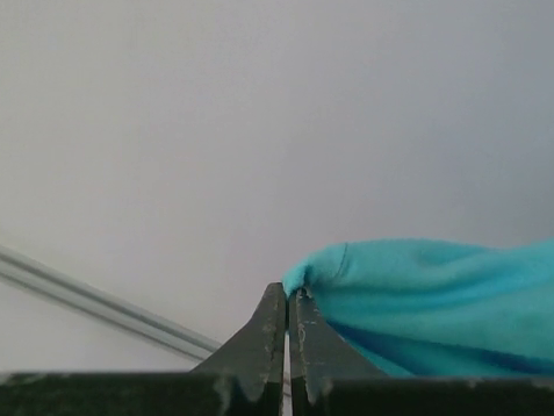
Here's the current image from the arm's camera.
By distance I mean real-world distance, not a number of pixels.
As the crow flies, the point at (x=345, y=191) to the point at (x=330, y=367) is 42.4 cm.
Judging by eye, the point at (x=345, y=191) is 49.5 cm from the camera.
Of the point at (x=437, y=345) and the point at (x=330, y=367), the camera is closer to the point at (x=330, y=367).
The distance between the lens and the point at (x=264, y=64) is 40.7 cm.
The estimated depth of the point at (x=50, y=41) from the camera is 40.8 cm.
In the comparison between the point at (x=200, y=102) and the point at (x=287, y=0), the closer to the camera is the point at (x=287, y=0).
